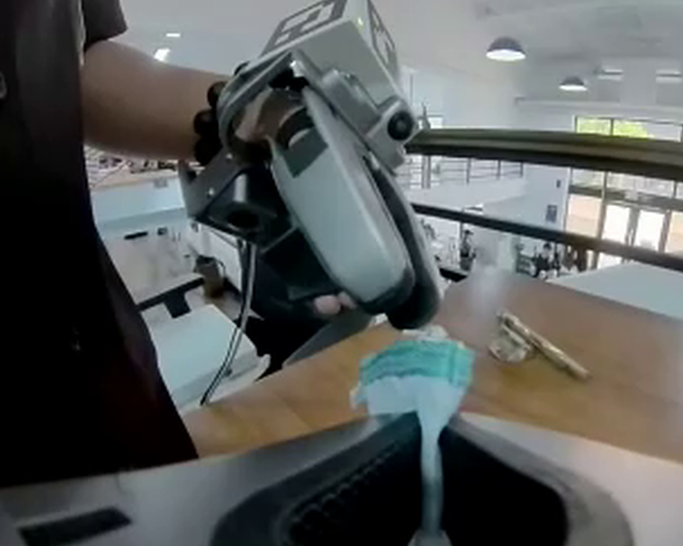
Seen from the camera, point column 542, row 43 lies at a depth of 435 centimeters.
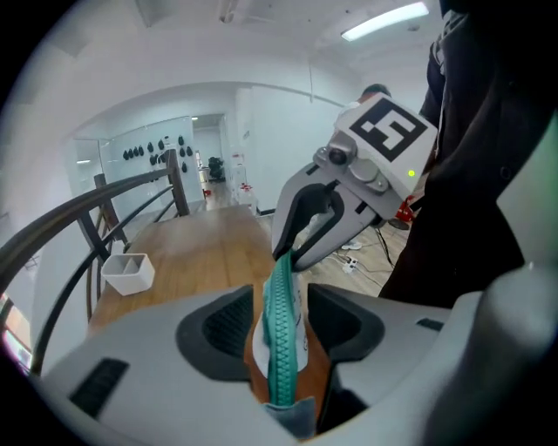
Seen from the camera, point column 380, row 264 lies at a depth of 127 centimeters.
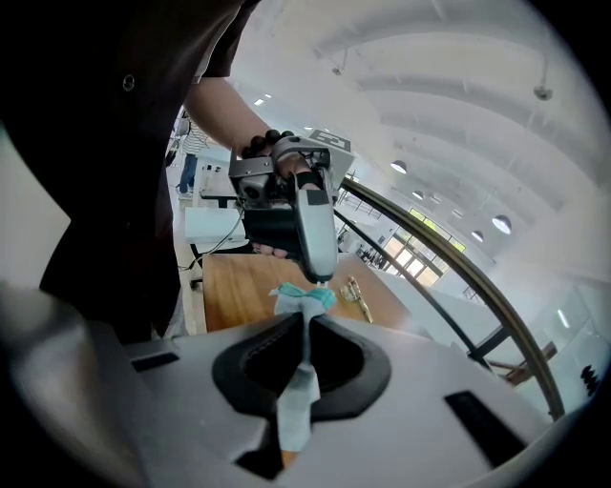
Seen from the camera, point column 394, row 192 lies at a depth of 568 centimeters.
